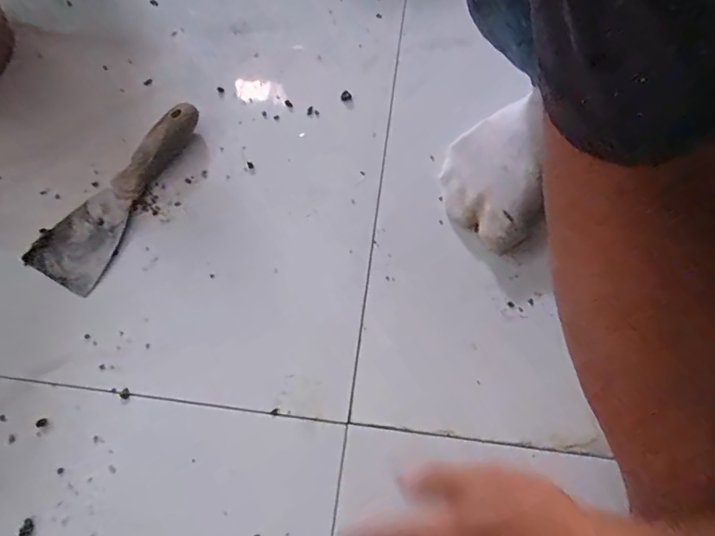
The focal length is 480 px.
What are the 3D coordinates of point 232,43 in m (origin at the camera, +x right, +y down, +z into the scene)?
(-0.140, -0.250, 0.539)

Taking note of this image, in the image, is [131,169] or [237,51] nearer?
[131,169]

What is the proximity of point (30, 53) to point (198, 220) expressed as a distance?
309mm

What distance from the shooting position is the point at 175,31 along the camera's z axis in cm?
55.1

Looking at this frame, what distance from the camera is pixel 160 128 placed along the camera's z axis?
455 millimetres

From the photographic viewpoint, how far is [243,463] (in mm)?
356

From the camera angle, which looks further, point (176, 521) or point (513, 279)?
point (513, 279)

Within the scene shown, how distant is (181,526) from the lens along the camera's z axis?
340 mm

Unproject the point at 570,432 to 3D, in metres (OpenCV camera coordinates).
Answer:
(0.156, 0.121, 0.355)

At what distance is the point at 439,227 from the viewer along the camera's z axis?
1.406 ft

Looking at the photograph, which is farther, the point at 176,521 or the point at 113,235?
the point at 113,235

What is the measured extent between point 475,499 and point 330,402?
0.426 ft

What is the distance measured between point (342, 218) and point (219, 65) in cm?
23.8

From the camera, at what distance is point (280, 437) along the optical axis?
1.191 ft

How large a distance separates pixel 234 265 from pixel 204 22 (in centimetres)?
32.2

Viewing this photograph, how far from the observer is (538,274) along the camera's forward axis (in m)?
0.41

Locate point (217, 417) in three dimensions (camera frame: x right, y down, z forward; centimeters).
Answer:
(-10.7, 11.5, 36.9)

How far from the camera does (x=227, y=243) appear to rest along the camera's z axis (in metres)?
0.43

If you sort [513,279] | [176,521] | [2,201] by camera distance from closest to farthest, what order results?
1. [176,521]
2. [513,279]
3. [2,201]

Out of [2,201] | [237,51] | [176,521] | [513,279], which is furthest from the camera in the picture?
[237,51]

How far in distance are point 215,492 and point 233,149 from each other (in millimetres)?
305

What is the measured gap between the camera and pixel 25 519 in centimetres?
34.3

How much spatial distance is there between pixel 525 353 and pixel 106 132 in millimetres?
442
